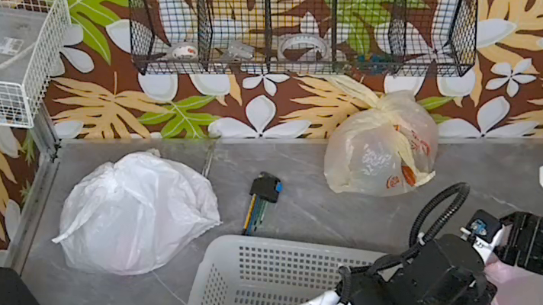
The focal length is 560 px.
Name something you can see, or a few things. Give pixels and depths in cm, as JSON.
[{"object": "small black connector with wires", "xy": [265, 191], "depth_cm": 112.4}, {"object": "yellow orange-print plastic bag", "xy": [387, 149], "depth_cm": 106.8}, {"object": "white plastic bag", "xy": [164, 208], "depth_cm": 96.6}]
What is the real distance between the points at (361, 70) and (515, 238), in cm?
42.2
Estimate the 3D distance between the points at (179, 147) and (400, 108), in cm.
47.9
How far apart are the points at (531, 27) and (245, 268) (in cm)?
69.6
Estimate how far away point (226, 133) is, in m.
1.253
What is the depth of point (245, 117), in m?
1.224
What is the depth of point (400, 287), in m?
0.616
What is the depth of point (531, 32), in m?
1.054
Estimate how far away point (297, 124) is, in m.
1.239
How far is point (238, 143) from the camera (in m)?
1.254
